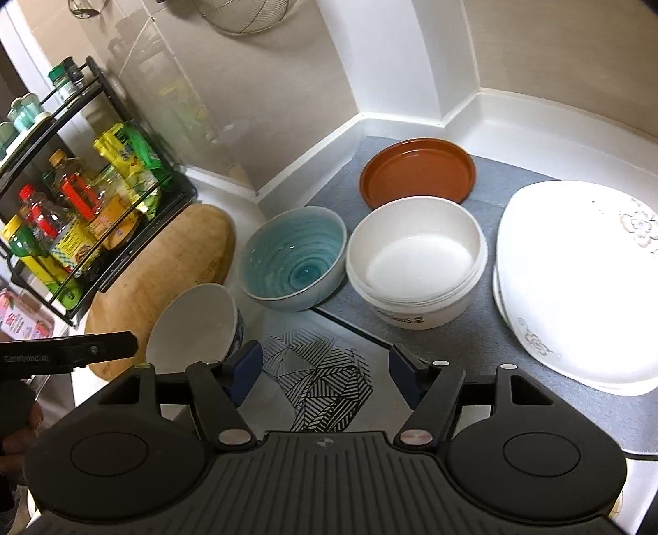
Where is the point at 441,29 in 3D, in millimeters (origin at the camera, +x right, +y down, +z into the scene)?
(143, -302, 266)

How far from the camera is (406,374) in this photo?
103 mm

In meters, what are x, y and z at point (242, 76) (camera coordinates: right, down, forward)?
(-0.093, -0.226, 0.287)

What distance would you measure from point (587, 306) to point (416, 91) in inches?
12.23

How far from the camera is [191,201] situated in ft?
1.80

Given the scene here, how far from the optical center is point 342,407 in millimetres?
218

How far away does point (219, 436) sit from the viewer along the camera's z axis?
0.06 meters

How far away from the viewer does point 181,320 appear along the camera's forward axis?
289mm

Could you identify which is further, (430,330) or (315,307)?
(315,307)

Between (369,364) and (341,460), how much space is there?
18.9cm

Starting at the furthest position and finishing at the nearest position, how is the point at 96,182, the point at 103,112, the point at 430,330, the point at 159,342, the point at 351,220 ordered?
the point at 103,112 → the point at 96,182 → the point at 351,220 → the point at 159,342 → the point at 430,330

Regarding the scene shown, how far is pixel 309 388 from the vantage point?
0.24 m

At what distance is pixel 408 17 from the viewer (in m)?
0.24

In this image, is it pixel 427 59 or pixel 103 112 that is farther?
pixel 103 112

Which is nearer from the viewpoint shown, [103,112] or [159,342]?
[159,342]

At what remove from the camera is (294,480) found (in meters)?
0.04

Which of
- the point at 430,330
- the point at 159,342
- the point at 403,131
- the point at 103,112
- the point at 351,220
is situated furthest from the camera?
the point at 103,112

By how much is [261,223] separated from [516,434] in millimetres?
391

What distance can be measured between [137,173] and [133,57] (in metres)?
0.23

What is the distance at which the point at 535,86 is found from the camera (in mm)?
295

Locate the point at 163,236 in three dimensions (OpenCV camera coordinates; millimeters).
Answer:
(-288, -72, 495)

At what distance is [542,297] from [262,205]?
0.33m

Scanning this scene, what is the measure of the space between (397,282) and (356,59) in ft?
1.02
